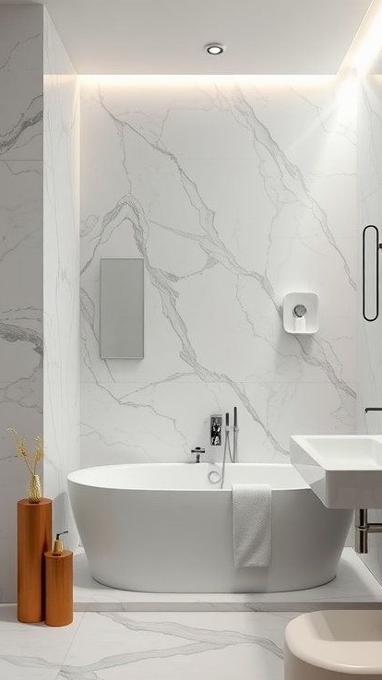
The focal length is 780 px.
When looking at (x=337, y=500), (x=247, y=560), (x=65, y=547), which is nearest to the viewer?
(x=337, y=500)

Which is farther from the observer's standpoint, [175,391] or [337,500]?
[175,391]

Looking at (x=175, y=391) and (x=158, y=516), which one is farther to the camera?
(x=175, y=391)

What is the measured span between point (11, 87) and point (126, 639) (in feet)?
8.35

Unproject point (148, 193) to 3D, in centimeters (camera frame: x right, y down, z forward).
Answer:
(-25, -87, 466)

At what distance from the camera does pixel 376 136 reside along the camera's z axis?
4.03 metres

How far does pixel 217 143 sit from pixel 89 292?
1162 mm

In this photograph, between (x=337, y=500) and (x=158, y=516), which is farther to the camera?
(x=158, y=516)

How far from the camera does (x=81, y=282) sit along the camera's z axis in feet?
15.4

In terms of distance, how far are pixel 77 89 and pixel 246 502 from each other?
2635 mm

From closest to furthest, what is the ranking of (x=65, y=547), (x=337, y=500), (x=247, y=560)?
(x=337, y=500) < (x=247, y=560) < (x=65, y=547)

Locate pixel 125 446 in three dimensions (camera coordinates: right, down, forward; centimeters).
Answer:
(-39, 63, 460)

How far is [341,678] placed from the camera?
206 cm

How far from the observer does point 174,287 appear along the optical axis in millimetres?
4635

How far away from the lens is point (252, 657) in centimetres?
298

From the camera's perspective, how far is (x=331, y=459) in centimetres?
354

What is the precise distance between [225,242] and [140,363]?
0.88 m

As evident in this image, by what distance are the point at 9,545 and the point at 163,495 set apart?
30.6 inches

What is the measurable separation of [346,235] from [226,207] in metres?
0.73

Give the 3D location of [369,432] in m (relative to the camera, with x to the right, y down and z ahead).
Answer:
(0.96, 0.50, 4.15)

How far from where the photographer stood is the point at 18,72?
3.73 meters

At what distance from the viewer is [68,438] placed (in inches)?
169

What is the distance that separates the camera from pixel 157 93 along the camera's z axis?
4669mm
